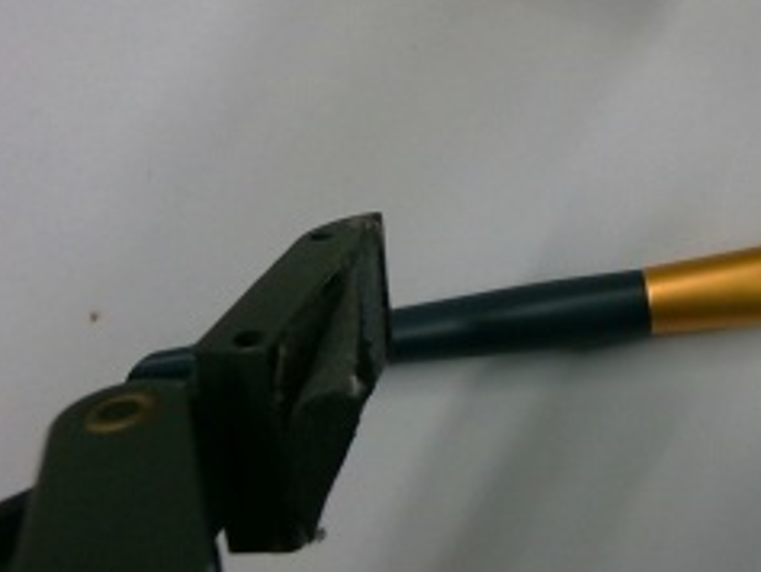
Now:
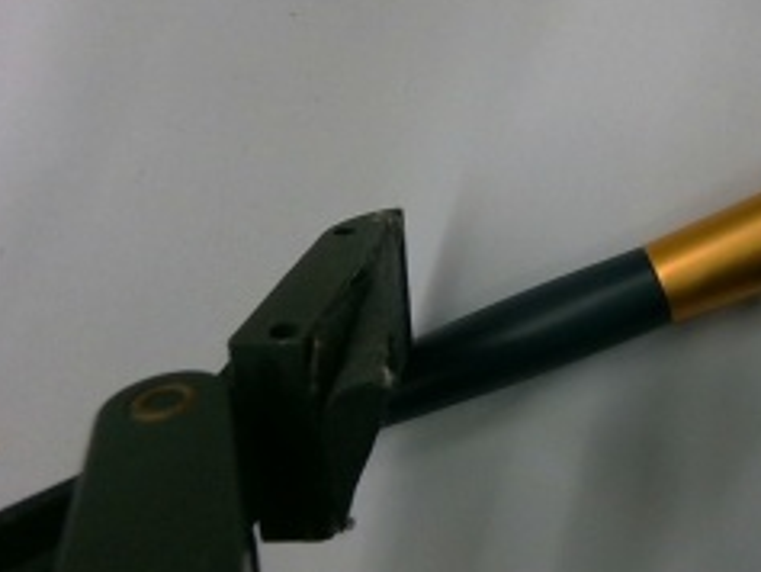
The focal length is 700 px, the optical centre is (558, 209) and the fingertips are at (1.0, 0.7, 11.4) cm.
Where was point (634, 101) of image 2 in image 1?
[660, 161]
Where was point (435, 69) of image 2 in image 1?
[508, 112]
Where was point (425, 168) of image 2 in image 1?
[481, 188]
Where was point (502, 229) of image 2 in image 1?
[535, 241]
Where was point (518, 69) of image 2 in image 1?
[574, 122]
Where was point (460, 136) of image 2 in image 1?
[515, 167]
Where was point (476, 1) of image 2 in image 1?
[555, 64]
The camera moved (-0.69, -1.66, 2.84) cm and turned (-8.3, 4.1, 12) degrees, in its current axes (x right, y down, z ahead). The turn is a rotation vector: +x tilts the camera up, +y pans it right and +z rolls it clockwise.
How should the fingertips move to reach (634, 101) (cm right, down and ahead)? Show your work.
In image 1: (660, 161)
Lens distortion: small
With the camera's turn undone = (660, 161) rotated by (8.3, -4.1, -12) degrees = (588, 43)
Disparity in y = 43 - 101 = -58 px
Pixels from centre = 43 - 209 = -166 px
Depth = (focal length * move down - pixels from centre * move ahead) / disparity = (700 * (-1.66) - (-166) * 2.84) / (-58) = (-1162 - (-471.44)) / (-58) = -690.56 / (-58) = 11.9 cm
Right of the camera = (x - centre x) * depth / focal length = (634 - 558) * 11.9 / 700 = 1.3 cm
Down from the camera = (y - centre y) * depth / focal length = (101 - 209) * 11.9 / 700 = -1.8 cm
From the fingertips = (right, down, depth) - fingertips = (1.3, -1.8, 11.9) - (1.0, 0.7, 11.4) = (0.3, -2.5, 0.5) cm
Between the fingers? no
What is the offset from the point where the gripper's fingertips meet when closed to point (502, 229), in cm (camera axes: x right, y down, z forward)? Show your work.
In image 1: (535, 241)
Lens distortion: small
With the camera's turn undone = (535, 241) rotated by (8.3, -4.1, -12) degrees = (481, 149)
Disparity in y = 149 - 229 = -80 px
Pixels from centre = 149 - 209 = -60 px
Depth = (focal length * move down - pixels from centre * move ahead) / disparity = (700 * (-1.66) - (-60) * 2.84) / (-80) = (-1162 - (-170.4)) / (-80) = -991.6 / (-80) = 12.4 cm
Right of the camera = (x - centre x) * depth / focal length = (502 - 558) * 12.4 / 700 = -1.0 cm
Down from the camera = (y - centre y) * depth / focal length = (229 - 209) * 12.4 / 700 = 0.4 cm
From the fingertips = (right, down, depth) - fingertips = (-1.0, 0.4, 12.4) - (1.0, 0.7, 11.4) = (-2.0, -0.3, 1.0) cm
Between the fingers? maybe
